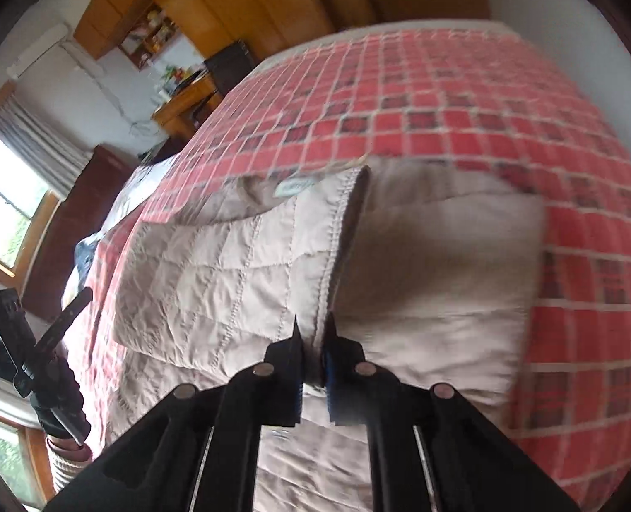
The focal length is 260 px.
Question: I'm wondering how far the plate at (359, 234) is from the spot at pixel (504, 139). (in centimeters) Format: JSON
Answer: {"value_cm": null}

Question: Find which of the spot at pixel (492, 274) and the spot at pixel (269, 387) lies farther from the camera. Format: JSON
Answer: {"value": "spot at pixel (492, 274)"}

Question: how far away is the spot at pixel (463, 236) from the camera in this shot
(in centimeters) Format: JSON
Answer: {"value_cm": 15.5}

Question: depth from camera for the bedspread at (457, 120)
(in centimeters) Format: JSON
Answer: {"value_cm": 25.9}

